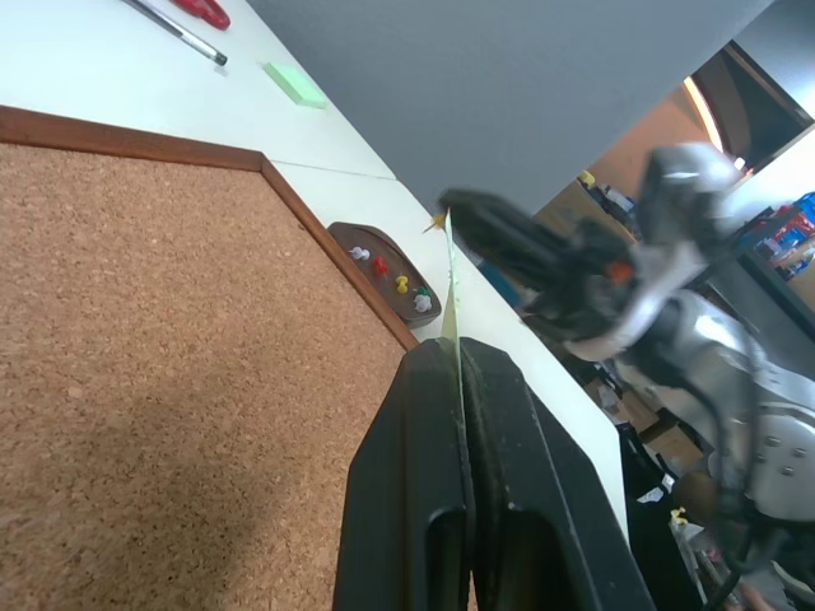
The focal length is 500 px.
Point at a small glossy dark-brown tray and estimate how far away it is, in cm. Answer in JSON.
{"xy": [363, 236], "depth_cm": 37.4}
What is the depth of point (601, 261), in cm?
25.7
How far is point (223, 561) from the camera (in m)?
0.135
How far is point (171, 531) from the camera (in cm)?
13.0
